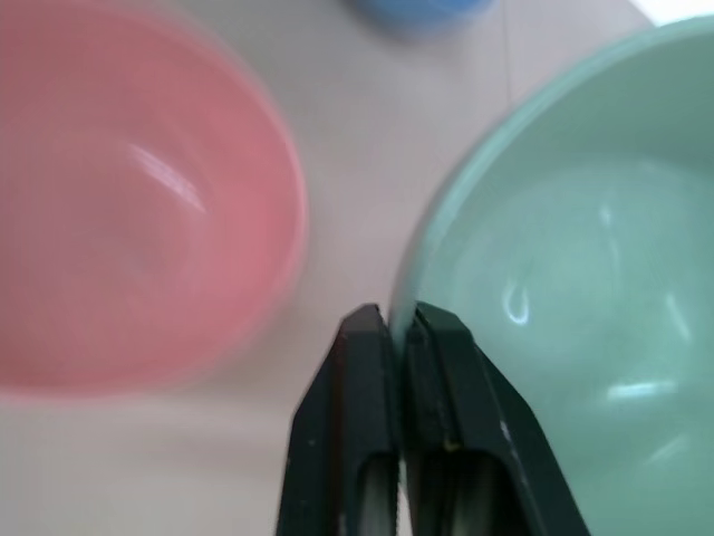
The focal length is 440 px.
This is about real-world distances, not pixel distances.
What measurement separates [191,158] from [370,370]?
0.18m

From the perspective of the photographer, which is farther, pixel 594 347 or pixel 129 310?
pixel 129 310

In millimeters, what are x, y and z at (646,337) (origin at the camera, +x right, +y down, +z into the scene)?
(87, 21, 129)

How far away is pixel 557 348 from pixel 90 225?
0.18m

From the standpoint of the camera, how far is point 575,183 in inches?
4.68

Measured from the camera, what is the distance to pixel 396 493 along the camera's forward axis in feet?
0.20

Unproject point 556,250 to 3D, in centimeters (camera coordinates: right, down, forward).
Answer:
(5.7, -0.5, 12.2)

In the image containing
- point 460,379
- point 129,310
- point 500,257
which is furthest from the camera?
point 129,310

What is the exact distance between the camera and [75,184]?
0.605ft

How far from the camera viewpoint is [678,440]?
5.22 inches

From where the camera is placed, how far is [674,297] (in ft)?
0.42

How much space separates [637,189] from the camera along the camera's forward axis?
121 millimetres

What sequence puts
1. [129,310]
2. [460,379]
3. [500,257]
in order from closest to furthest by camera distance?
[460,379] < [500,257] < [129,310]

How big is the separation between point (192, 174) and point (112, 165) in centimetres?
3.4

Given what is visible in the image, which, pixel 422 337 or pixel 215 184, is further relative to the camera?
pixel 215 184

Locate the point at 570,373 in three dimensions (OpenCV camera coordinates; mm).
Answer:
(64, 31, 128)

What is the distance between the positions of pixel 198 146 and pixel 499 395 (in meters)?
0.19

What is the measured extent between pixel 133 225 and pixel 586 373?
0.18 meters

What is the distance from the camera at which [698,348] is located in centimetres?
13.0

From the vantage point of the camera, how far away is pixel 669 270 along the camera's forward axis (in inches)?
4.95

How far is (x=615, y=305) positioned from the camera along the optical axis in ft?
0.41

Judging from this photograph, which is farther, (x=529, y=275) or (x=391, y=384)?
(x=529, y=275)
